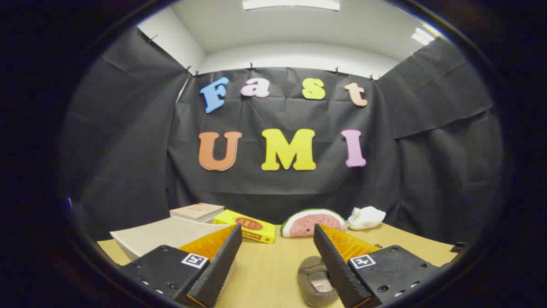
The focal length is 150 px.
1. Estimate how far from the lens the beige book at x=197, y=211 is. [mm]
582 mm.
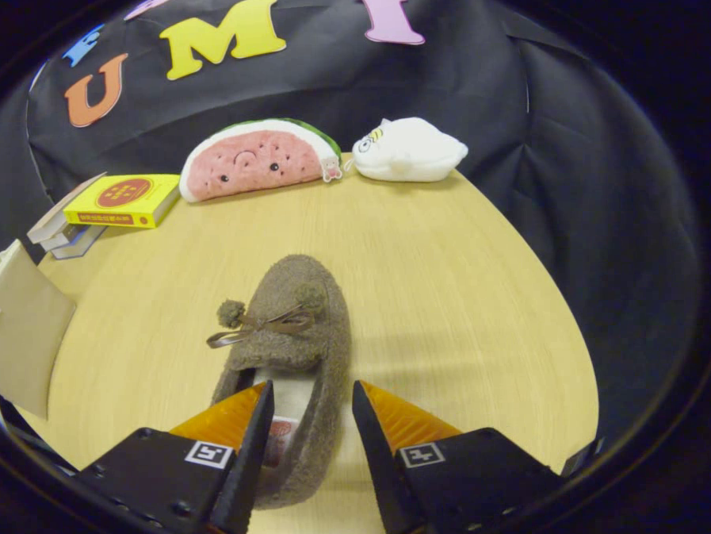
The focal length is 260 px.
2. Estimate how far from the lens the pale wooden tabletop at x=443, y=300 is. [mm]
263 mm.
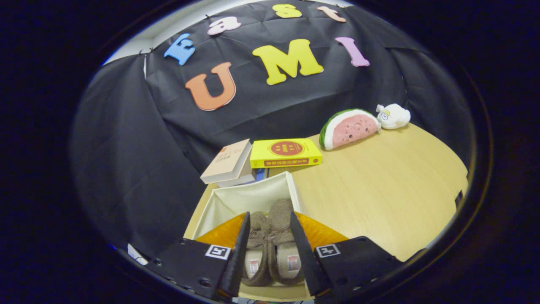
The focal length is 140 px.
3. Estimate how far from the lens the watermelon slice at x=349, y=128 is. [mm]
483 mm.
